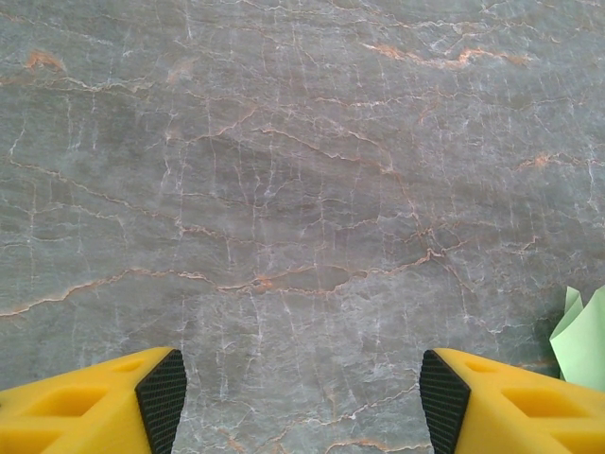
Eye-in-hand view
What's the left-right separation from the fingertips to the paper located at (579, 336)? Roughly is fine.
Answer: 210 millimetres to the right.
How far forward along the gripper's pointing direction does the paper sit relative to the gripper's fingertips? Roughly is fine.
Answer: 150 millimetres.
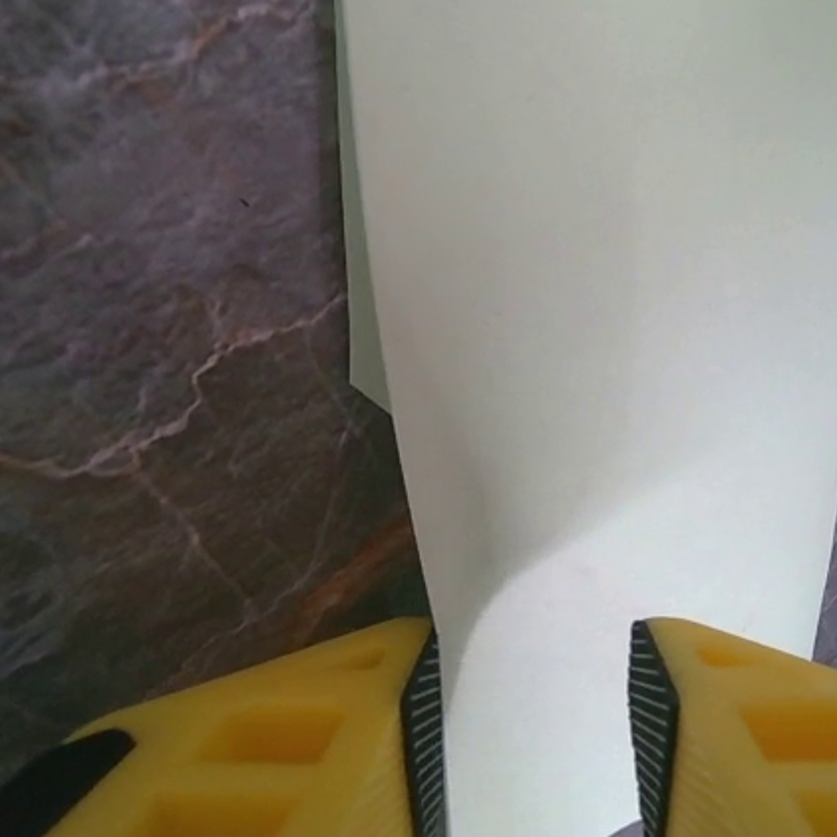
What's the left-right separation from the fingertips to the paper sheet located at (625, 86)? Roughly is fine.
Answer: 10 millimetres to the right.
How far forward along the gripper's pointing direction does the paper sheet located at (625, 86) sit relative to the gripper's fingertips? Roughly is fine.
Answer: 28 millimetres.
